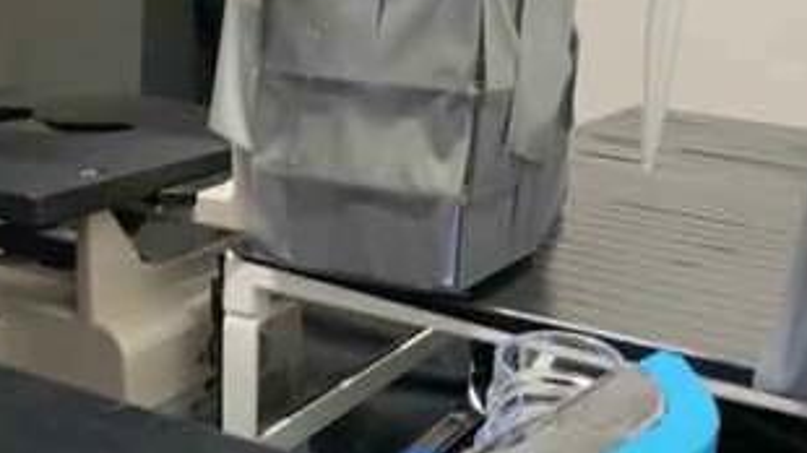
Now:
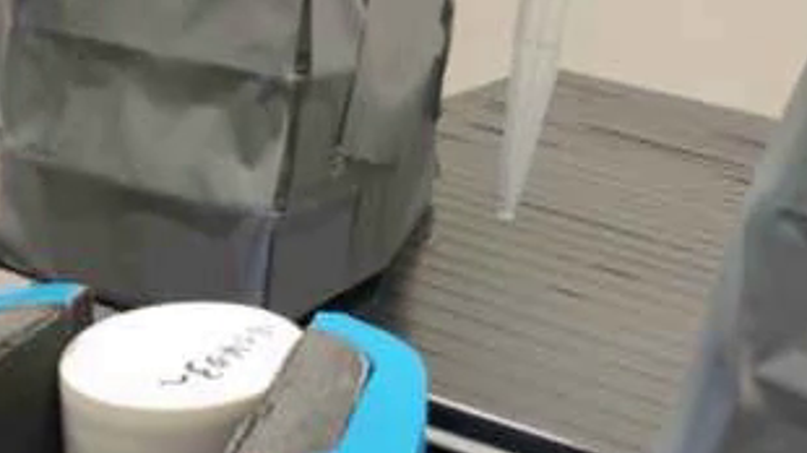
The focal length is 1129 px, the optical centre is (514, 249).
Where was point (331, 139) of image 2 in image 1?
[500, 139]
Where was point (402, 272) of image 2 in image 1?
[546, 255]
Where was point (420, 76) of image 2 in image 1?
[557, 93]
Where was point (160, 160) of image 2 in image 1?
[374, 163]
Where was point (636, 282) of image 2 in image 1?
[740, 256]
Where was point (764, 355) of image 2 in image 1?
out of view
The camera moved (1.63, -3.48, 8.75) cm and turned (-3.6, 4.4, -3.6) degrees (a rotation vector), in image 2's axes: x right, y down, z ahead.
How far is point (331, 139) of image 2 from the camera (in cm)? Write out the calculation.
Match in image 1: (500, 139)
Lens distortion: small
Without the rotation = (500, 139) rotated by (3.6, -4.4, 3.6) degrees = (422, 63)
Disparity in x = 422 − 331 = 91 px
Pixels from centre = 422 − 514 = -92 px
Depth = (focal length × move right − pixels from centre × move ahead) ÷ disparity = (1129 × 1.63 − (-92) × 8.75) ÷ 91 = (1840.27 − (-805)) ÷ 91 = 2645.27 ÷ 91 = 29.1 cm
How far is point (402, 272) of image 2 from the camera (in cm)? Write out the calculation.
Match in image 1: (546, 255)
Lens distortion: small
Without the rotation = (546, 255) rotated by (3.6, -4.4, 3.6) degrees = (461, 183)
Disparity in y = 183 − 272 = -89 px
Pixels from centre = 183 − 249 = -66 px
Depth = (focal length × move down − pixels from centre × move ahead) ÷ disparity = (1129 × (-3.48) − (-66) × 8.75) ÷ (-89) = (-3928.92 − (-577.5)) ÷ (-89) = -3351.42 ÷ (-89) = 37.7 cm
